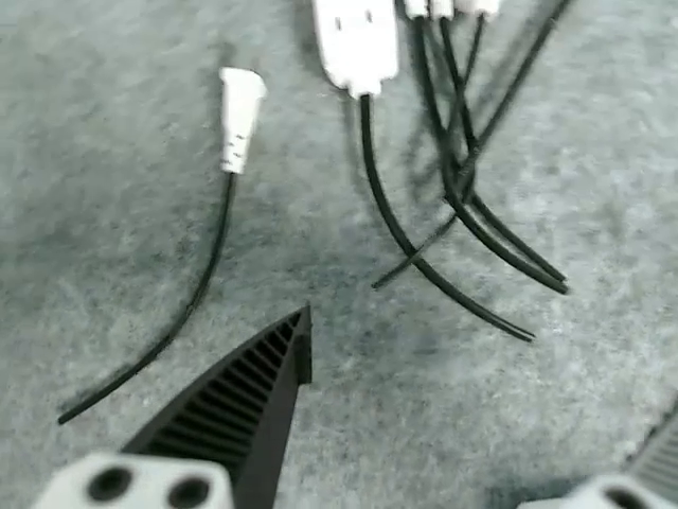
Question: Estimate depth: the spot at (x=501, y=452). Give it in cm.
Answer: It's about 18.7 cm away.

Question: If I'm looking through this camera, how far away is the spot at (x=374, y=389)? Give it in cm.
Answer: I'd estimate 19.0 cm.

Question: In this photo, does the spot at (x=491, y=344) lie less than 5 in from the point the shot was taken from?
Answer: No.

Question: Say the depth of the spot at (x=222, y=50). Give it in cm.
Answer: About 20.6 cm.

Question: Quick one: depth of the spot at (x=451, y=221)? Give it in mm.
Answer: Roughly 187 mm from the viewpoint.

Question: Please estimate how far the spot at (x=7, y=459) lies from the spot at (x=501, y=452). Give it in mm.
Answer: About 201 mm.

